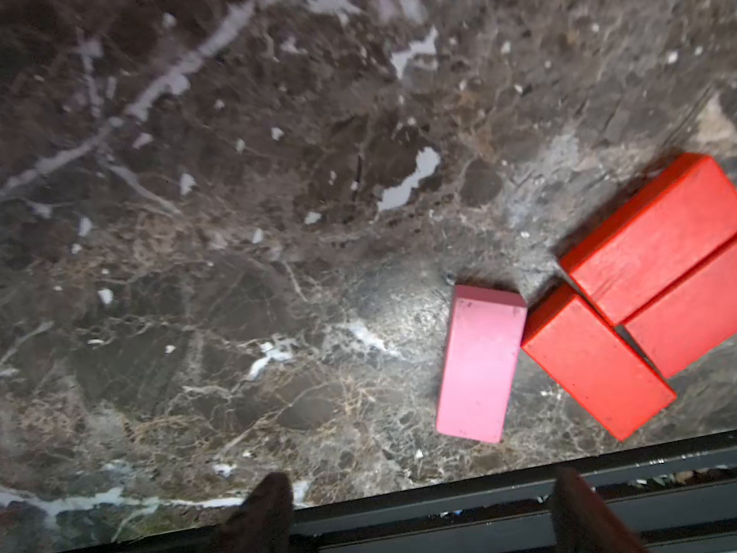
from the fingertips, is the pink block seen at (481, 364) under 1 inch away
Nope.
